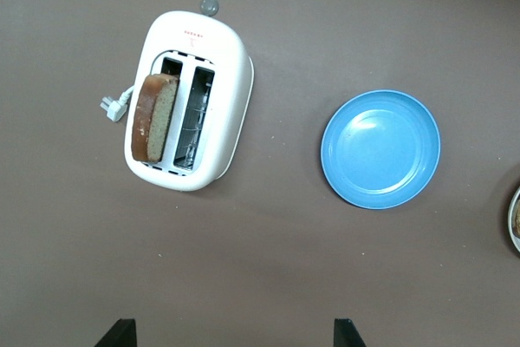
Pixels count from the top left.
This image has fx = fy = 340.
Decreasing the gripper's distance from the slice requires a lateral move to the left.
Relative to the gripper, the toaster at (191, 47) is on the left.
